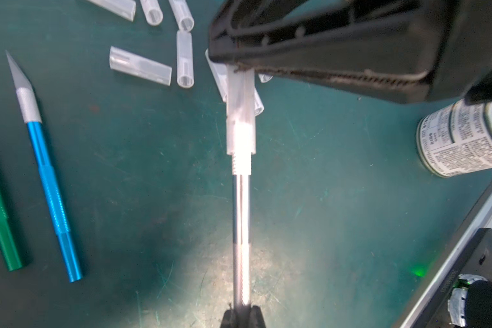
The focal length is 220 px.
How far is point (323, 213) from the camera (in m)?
0.19
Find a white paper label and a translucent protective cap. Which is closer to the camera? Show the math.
White paper label: pixel (457, 144), depth ~ 21.0 cm
Translucent protective cap: pixel (127, 62), depth ~ 14.8 cm
Depths: 14.8 < 21.0
Answer: translucent protective cap
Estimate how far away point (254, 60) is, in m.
0.08
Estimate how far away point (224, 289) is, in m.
0.16
